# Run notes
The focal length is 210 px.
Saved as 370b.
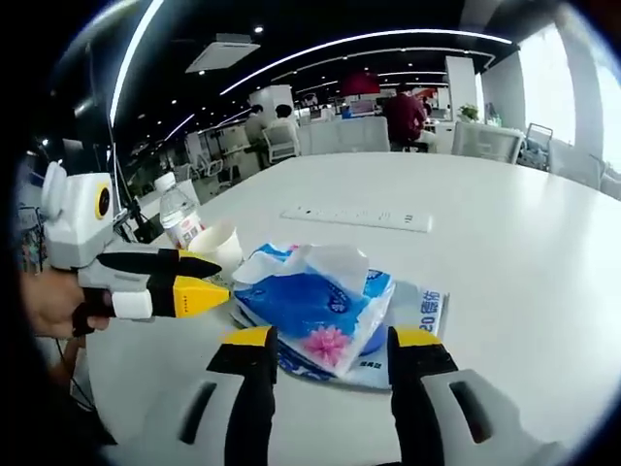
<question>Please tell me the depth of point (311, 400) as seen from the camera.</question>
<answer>130 millimetres.</answer>
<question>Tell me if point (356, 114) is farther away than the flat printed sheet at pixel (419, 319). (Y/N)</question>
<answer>Y.</answer>
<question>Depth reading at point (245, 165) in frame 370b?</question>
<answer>3858 millimetres.</answer>
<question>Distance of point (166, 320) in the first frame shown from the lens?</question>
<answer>220 millimetres.</answer>
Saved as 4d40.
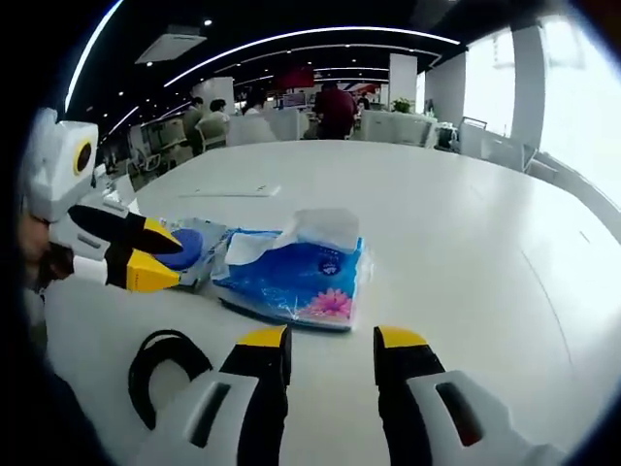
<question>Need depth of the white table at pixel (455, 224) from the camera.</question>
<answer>291 millimetres.</answer>
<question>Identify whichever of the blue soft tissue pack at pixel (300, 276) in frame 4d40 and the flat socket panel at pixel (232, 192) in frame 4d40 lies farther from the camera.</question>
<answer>The flat socket panel.</answer>
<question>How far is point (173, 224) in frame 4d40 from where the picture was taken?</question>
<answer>294 millimetres.</answer>
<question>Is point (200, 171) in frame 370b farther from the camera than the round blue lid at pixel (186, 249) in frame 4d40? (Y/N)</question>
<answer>Y.</answer>
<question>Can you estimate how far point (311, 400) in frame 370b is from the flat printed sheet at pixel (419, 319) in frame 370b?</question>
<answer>117 millimetres.</answer>
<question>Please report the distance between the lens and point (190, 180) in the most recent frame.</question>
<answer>554 millimetres.</answer>
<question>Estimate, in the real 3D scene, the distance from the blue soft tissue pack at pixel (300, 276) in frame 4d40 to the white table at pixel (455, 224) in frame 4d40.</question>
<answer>267 millimetres.</answer>
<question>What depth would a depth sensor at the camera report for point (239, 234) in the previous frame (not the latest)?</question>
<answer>406 millimetres.</answer>
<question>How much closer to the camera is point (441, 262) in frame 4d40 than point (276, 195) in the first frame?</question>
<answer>343 millimetres.</answer>
